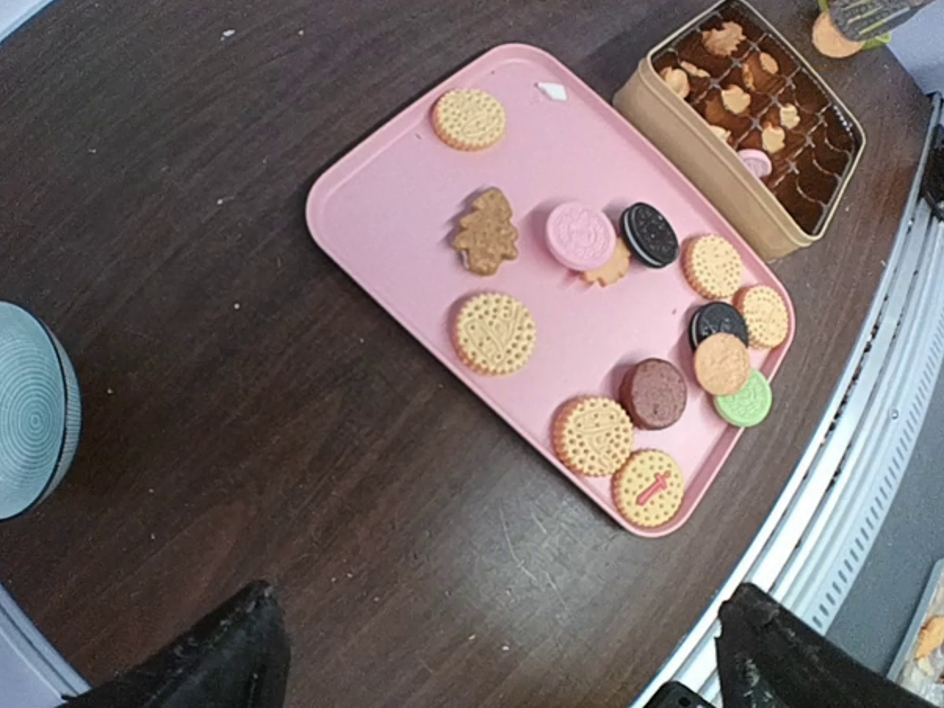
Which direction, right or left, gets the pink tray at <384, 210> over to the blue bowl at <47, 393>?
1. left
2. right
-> 1
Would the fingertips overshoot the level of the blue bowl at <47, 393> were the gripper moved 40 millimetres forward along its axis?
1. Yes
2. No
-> 2
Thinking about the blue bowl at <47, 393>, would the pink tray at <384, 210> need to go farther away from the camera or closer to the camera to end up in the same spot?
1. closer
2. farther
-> 1
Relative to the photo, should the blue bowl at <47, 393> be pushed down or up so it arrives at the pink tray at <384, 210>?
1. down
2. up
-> 2
